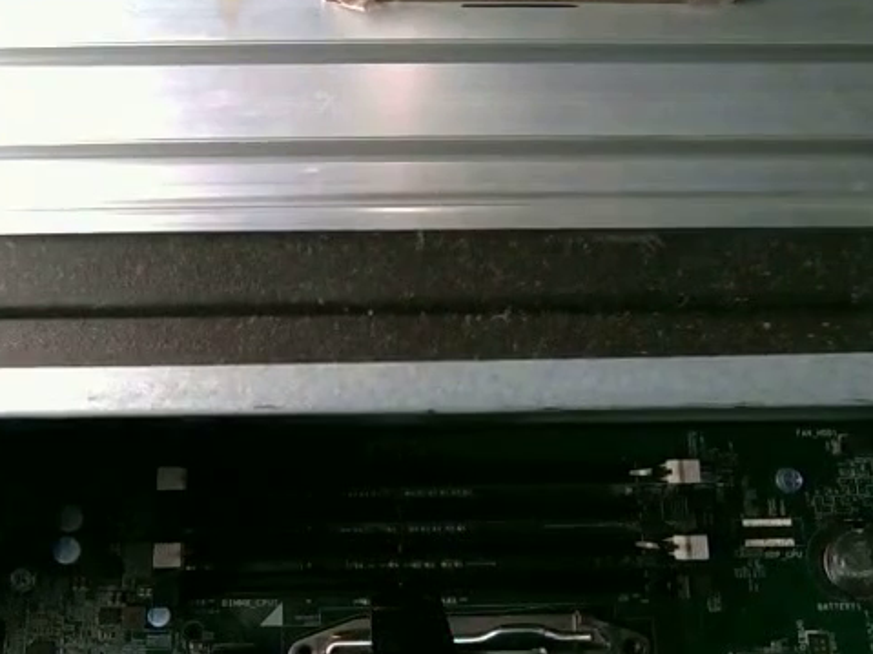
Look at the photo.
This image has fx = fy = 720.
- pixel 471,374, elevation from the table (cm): 16.8
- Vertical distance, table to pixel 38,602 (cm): 1.9
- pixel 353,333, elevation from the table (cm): 16.8
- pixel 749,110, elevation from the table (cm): 0.0
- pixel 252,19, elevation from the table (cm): 0.0
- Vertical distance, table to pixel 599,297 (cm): 16.9
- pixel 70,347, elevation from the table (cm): 16.8
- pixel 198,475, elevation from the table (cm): 2.7
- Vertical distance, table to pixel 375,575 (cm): 2.1
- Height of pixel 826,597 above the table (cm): 1.7
